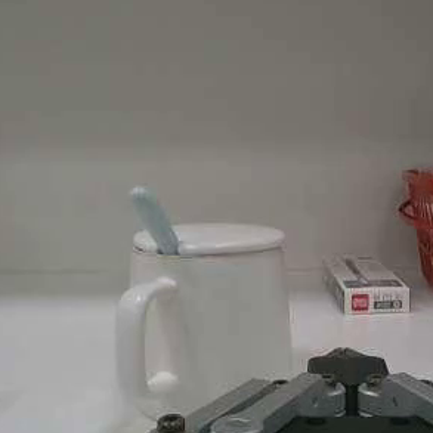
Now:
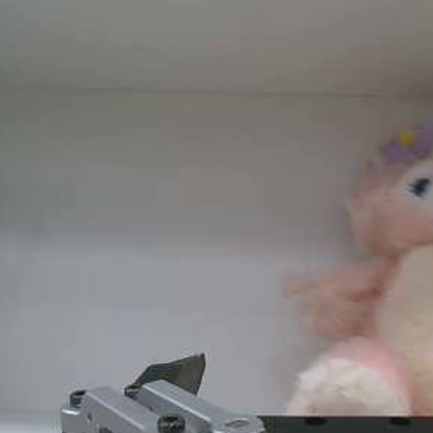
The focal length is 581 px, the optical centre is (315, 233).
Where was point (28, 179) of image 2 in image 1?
out of view
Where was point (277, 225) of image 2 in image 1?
out of view
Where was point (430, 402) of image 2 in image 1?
out of view
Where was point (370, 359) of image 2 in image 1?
out of view
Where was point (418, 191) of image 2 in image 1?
out of view
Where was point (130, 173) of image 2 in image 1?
out of view
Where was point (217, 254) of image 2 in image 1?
out of view
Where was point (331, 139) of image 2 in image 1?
out of view
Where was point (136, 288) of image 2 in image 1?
out of view
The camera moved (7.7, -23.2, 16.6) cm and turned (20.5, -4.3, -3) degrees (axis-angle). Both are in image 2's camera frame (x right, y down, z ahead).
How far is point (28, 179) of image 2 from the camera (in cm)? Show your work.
Match in image 1: out of view, so can't triangulate
Estimated depth ≈ 57.5 cm
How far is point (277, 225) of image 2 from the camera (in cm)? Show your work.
Match in image 1: out of view, so can't triangulate
Estimated depth ≈ 55.6 cm
